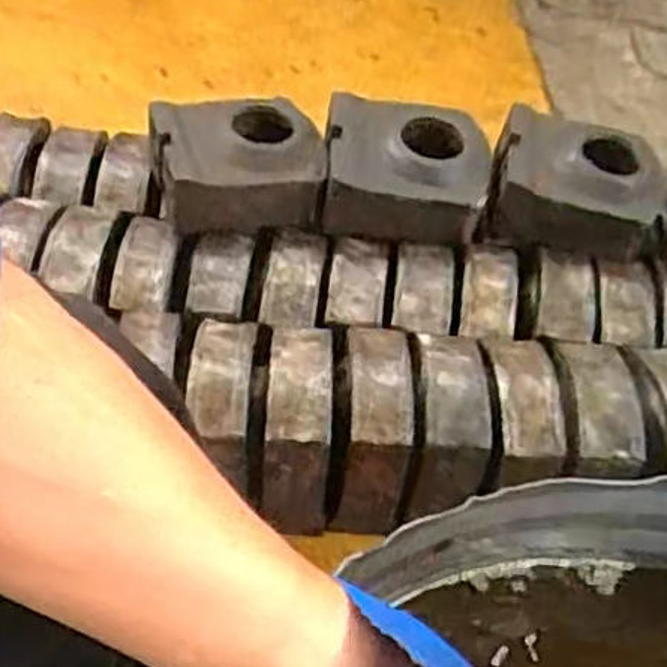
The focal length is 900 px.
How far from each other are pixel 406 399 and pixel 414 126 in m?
0.379

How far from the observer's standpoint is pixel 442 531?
51.2cm

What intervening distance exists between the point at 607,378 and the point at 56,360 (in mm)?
763

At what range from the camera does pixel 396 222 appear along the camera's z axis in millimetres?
1097

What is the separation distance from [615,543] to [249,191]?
608 millimetres

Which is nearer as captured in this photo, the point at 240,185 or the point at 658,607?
the point at 658,607

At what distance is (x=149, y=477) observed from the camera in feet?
1.018

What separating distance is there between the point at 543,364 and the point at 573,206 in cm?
21.2

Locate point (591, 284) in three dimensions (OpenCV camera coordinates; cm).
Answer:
(29.4, -5.1, 106.6)

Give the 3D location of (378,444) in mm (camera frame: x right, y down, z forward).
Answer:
(44, 111, 890)

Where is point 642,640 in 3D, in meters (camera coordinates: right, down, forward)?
(0.197, 0.196, 0.557)

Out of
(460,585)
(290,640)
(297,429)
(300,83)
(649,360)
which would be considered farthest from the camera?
(300,83)

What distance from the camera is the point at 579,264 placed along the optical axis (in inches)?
43.45

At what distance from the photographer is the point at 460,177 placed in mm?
1082

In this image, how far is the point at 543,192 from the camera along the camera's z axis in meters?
1.073

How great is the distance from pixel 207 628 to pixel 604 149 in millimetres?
907

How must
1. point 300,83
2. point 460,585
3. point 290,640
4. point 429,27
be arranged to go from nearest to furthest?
point 290,640 < point 460,585 < point 300,83 < point 429,27

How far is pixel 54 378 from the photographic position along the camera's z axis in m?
0.297

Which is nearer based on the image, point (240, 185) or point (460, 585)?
point (460, 585)

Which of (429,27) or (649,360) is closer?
(649,360)

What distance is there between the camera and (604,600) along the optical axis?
576mm

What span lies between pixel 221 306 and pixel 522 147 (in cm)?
40.7

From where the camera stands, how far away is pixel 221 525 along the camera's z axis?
0.327 meters
